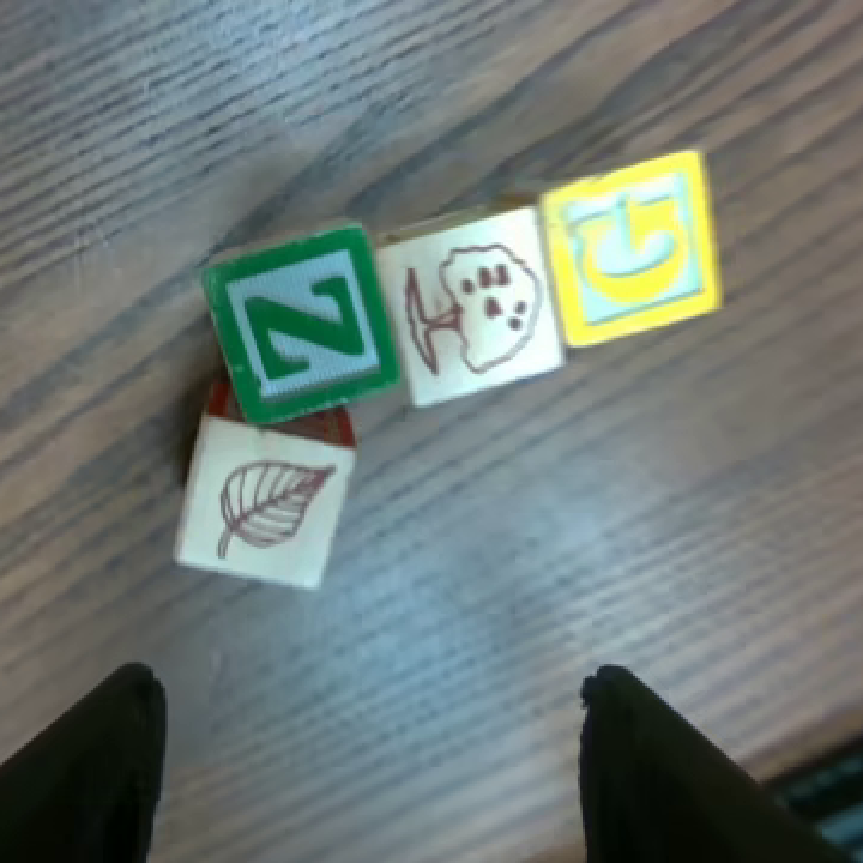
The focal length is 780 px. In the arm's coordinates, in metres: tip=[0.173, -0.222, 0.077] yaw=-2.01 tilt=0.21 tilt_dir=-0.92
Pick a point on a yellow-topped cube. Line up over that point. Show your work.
Yellow-topped cube: at (626, 219)
Going straight down, the gripper lands at: (331, 527)
Offset right in the picture ~ 0.053 m
Offset up in the picture ~ 0.058 m
Picture right, in the arm's axes = (cos(yaw), sin(yaw)) = (cos(-2.01), sin(-2.01)) = (-0.425, -0.905)
Picture up, in the arm's axes = (-sin(yaw), cos(yaw)) = (0.905, -0.425)
Move = offset right * picture right + offset up * picture up = 0.053 * (-0.425, -0.905) + 0.058 * (0.905, -0.425) = (0.030, -0.073) m
New position = tip + move = (0.173, -0.222) + (0.030, -0.073) = (0.203, -0.295) m
Length of the move = sqrt(0.030**2 + (-0.073)**2) = 0.079 m
Lined up already (within 0.02 m)? 0.079 >= 0.02, so no
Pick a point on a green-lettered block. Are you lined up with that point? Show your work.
Green-lettered block: at (296, 298)
Going straight down, the gripper lands at: (331, 527)
Offset right in the picture ~ -0.007 m
Offset up in the picture ~ 0.044 m
Picture right, in the arm's axes = (cos(yaw), sin(yaw)) = (cos(-2.01), sin(-2.01)) = (-0.425, -0.905)
Picture up, in the arm's axes = (-sin(yaw), cos(yaw)) = (0.905, -0.425)
Move = offset right * picture right + offset up * picture up = -0.007 * (-0.425, -0.905) + 0.044 * (0.905, -0.425) = (0.043, -0.012) m
New position = tip + move = (0.173, -0.222) + (0.043, -0.012) = (0.216, -0.234) m
Length of the move = sqrt(0.043**2 + (-0.012)**2) = 0.045 m
Lined up (within 0.02 m)? 0.045 >= 0.02, so no
